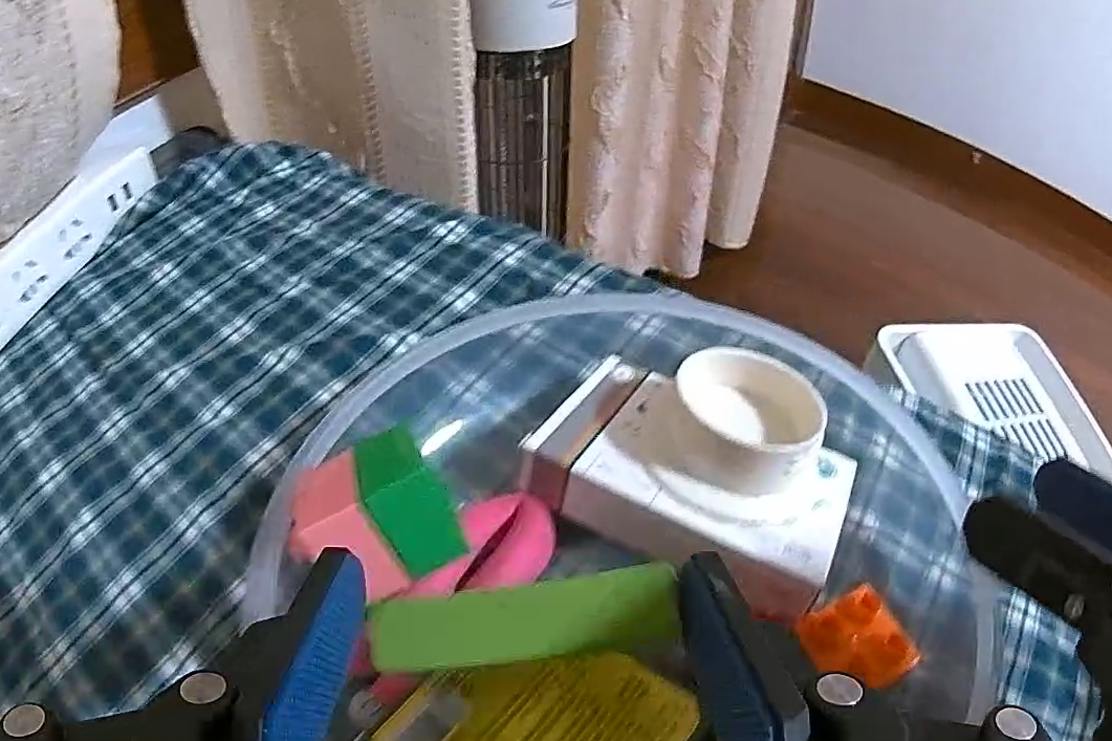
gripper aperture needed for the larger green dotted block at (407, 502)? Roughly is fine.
21 millimetres

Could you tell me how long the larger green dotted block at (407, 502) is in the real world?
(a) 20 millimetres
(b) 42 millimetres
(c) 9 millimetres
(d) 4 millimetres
(b)

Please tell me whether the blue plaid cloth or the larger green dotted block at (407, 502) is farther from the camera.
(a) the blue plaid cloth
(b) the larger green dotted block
(a)

